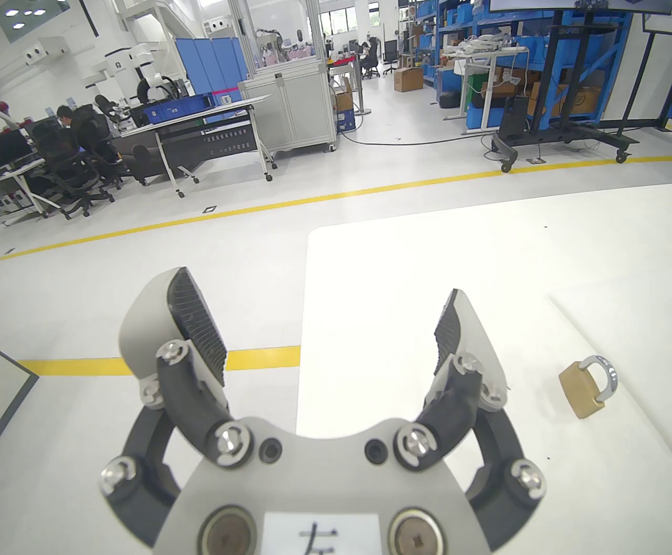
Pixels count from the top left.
How far does the camera sit from the spot at (x=391, y=288)?
A: 0.4 m B: 0.8 m C: 0.5 m D: 0.3 m
Answer: A
What depth would a depth sensor at the camera report for the padlock seen at (x=579, y=392)? Round it.
Answer: 0.2 m.
What's the z-distance of the spot at (x=426, y=110) from the camera?
A: 3.4 m B: 2.1 m
Answer: A
I need to know if the spot at (x=64, y=382) is closer than 0.7 m to the camera.
A: No B: Yes
Answer: A
Find the depth of the spot at (x=231, y=127).
A: 1.7 m B: 2.3 m C: 1.2 m
Answer: B
